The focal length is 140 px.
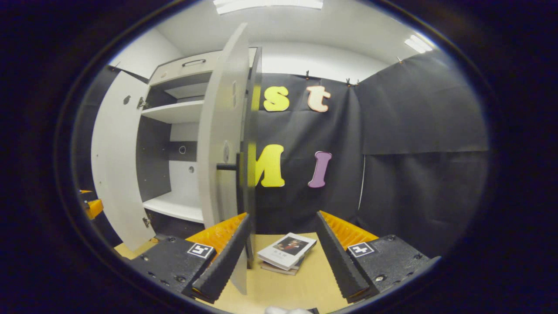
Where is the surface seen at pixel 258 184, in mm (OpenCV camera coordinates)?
(-148, 191, 945)

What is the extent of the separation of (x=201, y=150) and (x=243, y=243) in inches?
4.68

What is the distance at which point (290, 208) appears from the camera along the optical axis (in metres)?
0.971

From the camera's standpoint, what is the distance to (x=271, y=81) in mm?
918

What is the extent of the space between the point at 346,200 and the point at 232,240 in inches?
43.58

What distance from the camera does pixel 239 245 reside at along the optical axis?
9.8cm

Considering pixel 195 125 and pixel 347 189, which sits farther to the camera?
pixel 347 189

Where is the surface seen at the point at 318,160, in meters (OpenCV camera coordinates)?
(0.270, 0.006, 0.958)

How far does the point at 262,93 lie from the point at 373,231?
1.472 m

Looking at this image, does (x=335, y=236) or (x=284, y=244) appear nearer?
(x=335, y=236)

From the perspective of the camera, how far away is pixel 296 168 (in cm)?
95.3

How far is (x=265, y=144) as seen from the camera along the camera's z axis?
93.6cm

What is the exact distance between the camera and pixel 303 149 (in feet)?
3.109

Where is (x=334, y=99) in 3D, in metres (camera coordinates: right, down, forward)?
(0.426, -0.535, 0.939)

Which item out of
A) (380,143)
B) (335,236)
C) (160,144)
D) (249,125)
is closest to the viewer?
(335,236)

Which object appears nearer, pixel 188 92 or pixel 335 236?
pixel 335 236

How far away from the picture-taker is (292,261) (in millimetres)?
458

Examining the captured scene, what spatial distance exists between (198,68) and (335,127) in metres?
0.943

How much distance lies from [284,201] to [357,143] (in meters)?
0.744

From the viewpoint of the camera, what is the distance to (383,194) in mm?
739

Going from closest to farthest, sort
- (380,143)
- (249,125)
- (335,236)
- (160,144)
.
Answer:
(335,236)
(249,125)
(160,144)
(380,143)

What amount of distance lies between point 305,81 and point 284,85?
18.1cm

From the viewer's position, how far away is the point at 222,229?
10.4 centimetres
